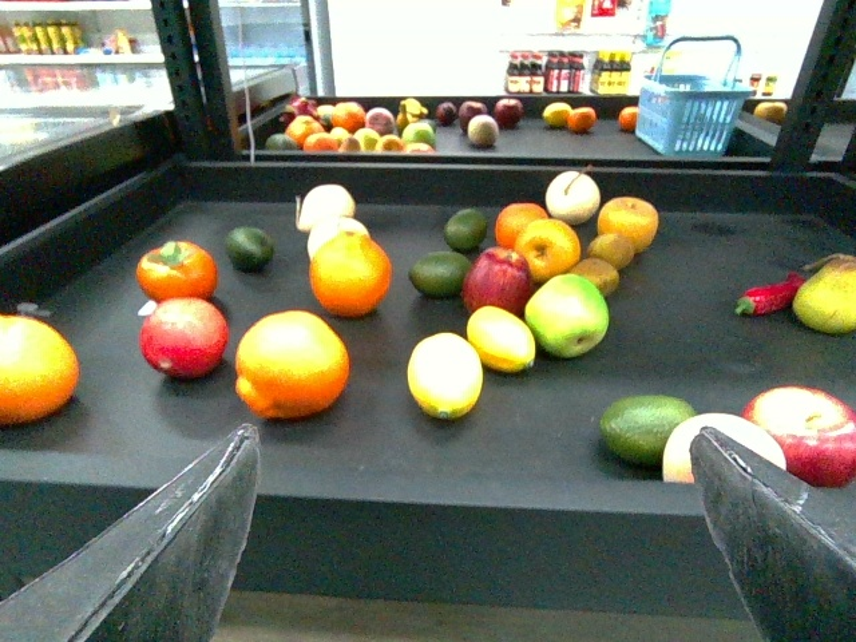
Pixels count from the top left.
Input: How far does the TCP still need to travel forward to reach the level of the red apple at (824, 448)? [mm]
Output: Roughly 211 mm ahead of the tips.
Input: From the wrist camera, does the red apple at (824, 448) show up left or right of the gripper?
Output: I'm going with right.
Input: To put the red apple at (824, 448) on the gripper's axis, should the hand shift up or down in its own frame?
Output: Shift down.
